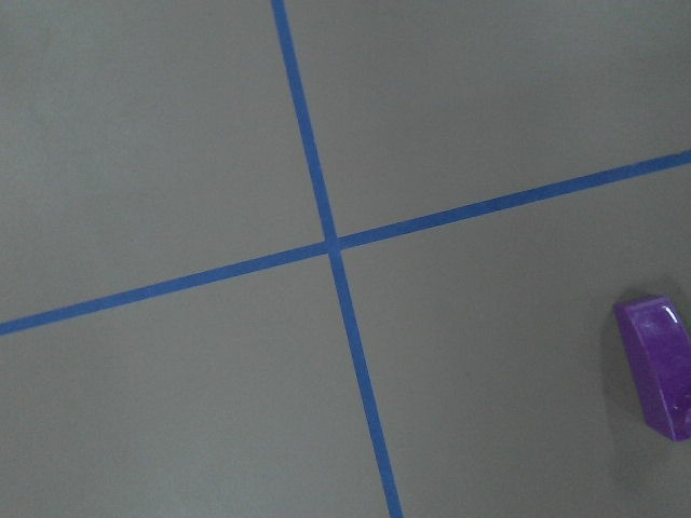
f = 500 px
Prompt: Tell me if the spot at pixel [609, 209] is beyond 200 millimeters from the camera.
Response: yes

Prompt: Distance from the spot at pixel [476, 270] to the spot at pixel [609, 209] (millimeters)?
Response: 111 millimeters

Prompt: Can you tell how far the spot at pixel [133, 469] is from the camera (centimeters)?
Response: 40.8 centimeters

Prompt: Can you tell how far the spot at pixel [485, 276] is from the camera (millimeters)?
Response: 391 millimeters

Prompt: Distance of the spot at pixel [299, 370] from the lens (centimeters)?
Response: 40.0 centimeters

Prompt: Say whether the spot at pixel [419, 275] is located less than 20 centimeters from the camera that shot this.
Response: no

